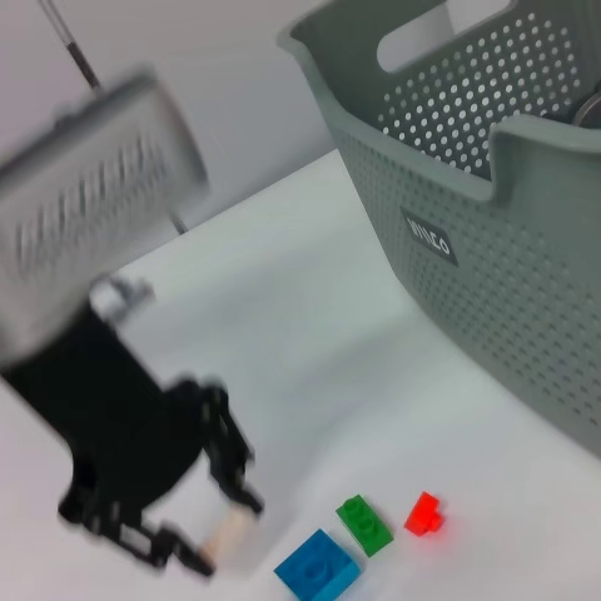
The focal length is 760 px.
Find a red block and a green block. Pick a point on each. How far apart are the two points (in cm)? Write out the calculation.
Red block: pixel (425, 518), depth ≈ 37.2 cm
Green block: pixel (358, 516), depth ≈ 39.2 cm
Gap in the image plane ≈ 3.2 cm
Depth gap = 39.2 − 37.2 = 2.0 cm
Distance = √(gap in the image plane² + depth gap²) = √(3.2² + 2.0²) = 3.8 cm
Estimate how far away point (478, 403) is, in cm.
43.4
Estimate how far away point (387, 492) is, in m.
0.410
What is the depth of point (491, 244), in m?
0.328
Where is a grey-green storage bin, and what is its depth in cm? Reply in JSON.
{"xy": [564, 249], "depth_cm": 27.6}
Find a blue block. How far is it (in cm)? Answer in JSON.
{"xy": [319, 570], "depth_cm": 37.5}
